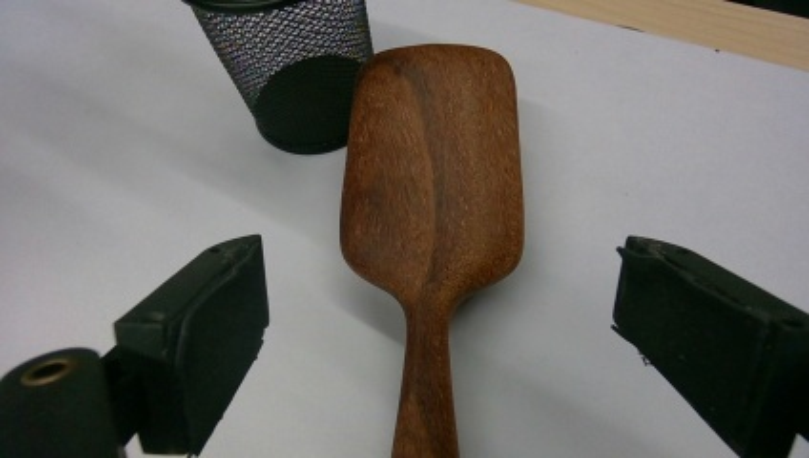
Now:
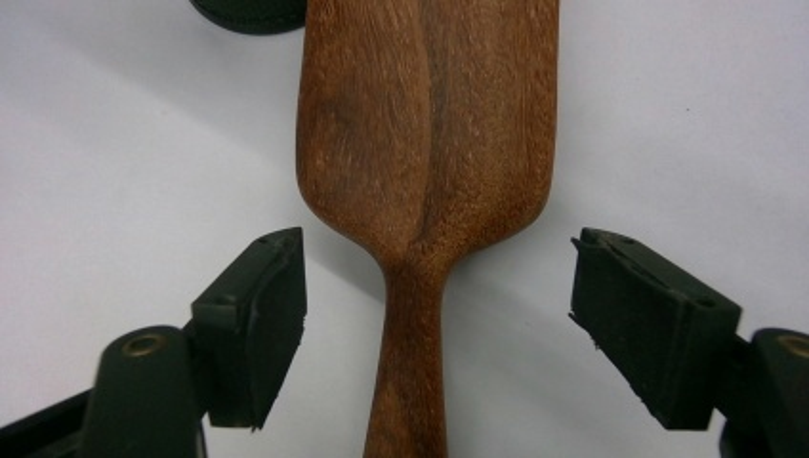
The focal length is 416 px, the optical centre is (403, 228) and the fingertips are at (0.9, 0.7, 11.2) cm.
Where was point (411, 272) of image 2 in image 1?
[425, 306]
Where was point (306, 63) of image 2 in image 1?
[347, 169]
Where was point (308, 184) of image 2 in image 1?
[349, 248]
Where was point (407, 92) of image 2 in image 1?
[418, 183]
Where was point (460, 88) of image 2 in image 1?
[454, 180]
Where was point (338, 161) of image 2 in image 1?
[371, 230]
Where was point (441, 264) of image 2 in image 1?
[446, 300]
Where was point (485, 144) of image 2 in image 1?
[473, 215]
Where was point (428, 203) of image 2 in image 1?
[435, 256]
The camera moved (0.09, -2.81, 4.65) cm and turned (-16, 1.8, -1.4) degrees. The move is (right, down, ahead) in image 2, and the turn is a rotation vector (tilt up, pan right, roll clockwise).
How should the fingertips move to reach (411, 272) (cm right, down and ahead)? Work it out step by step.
In image 1: (425, 306)
Lens distortion: small
Corrected for the turn = (425, 306) rotated by (16, -1.8, 1.4) degrees = (411, 189)
Parallax in y = 189 - 272 = -83 px
Pixels from centre = 189 - 228 = -39 px
Depth = (focal length * move down - pixels from centre * move ahead) / parallax = (416 * (-2.81) - (-39) * 4.65) / (-83) = (-1168.96 - (-181.35)) / (-83) = -987.61 / (-83) = 11.9 cm
Right of the camera = (x - centre x) * depth / focal length = (411 - 403) * 11.9 / 416 = 0.2 cm
Down from the camera = (y - centre y) * depth / focal length = (272 - 228) * 11.9 / 416 = 1.3 cm
From the fingertips = (right, down, depth) - fingertips = (0.2, 1.3, 11.9) - (0.9, 0.7, 11.2) = (-0.7, 0.6, 0.7) cm
Is that point where the fingertips would close? yes
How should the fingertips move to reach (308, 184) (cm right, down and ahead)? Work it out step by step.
In image 1: (349, 248)
Lens distortion: small
Corrected for the turn = (349, 248) rotated by (16, -1.8, 1.4) degrees = (335, 128)
Parallax in y = 128 - 184 = -56 px
Pixels from centre = 128 - 228 = -100 px
Depth = (focal length * move down - pixels from centre * move ahead) / parallax = (416 * (-2.81) - (-100) * 4.65) / (-56) = (-1168.96 - (-465)) / (-56) = -703.96 / (-56) = 12.6 cm
Right of the camera = (x - centre x) * depth / focal length = (308 - 403) * 12.6 / 416 = -2.9 cm
Down from the camera = (y - centre y) * depth / focal length = (184 - 228) * 12.6 / 416 = -1.3 cm
From the fingertips = (right, down, depth) - fingertips = (-2.9, -1.3, 12.6) - (0.9, 0.7, 11.2) = (-3.8, -2.0, 1.4) cm
Is that point where the fingertips would close? no
